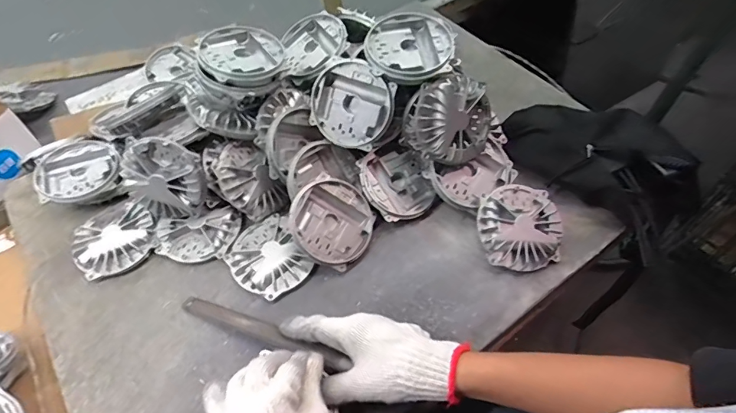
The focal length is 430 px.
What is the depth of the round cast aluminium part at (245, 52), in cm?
56.0
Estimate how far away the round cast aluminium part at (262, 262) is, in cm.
55.3
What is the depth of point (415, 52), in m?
0.528
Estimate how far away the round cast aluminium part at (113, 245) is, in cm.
57.3
